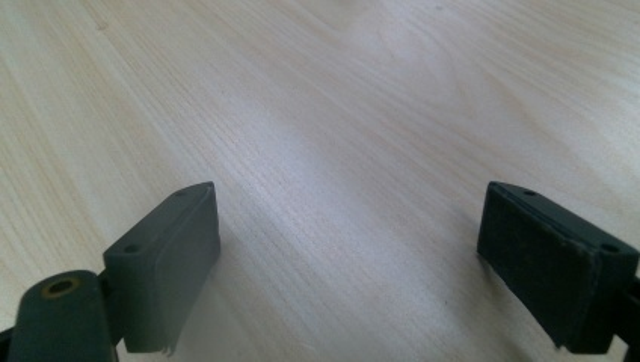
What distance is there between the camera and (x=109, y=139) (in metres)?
0.124

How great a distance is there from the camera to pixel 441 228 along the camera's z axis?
0.343 ft

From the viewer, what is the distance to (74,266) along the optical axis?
3.97 inches

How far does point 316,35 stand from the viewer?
149 millimetres

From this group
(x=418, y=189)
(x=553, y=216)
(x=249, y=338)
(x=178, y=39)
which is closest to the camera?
(x=553, y=216)

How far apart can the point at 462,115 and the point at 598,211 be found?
0.054 m

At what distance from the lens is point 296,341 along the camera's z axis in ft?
0.295

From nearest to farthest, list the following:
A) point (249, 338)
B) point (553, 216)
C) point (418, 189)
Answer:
point (553, 216) < point (249, 338) < point (418, 189)

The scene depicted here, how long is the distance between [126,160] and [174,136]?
0.019 meters

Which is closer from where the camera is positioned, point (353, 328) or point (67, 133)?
point (353, 328)

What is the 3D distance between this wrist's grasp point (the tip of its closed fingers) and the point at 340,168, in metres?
0.012

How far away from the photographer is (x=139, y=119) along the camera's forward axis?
128 mm

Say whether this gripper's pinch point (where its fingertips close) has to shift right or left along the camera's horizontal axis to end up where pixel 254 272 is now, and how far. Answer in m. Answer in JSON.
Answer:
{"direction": "left", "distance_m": 0.029}

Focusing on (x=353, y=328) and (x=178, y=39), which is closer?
(x=353, y=328)

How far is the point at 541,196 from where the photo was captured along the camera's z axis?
7.7cm

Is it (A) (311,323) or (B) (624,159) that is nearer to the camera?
(A) (311,323)

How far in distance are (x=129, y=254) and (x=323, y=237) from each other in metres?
0.058

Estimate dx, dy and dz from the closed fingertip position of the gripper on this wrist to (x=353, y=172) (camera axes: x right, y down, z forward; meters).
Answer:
(0.003, -0.009, 0.002)

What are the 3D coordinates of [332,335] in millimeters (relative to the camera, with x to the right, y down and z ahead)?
(4, 43, 90)

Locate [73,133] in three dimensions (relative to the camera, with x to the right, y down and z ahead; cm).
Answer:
(-9.5, -1.8, 12.5)

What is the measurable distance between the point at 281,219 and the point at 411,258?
1.67 inches

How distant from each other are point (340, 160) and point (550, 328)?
7.5cm

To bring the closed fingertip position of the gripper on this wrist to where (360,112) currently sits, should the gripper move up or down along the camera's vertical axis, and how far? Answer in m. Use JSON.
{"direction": "up", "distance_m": 0.033}

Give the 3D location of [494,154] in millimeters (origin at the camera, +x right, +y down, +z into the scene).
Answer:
(63, -9, 117)

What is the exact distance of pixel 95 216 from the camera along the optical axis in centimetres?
10.9

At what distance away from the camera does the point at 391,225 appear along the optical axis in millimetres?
105

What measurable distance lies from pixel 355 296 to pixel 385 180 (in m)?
0.040
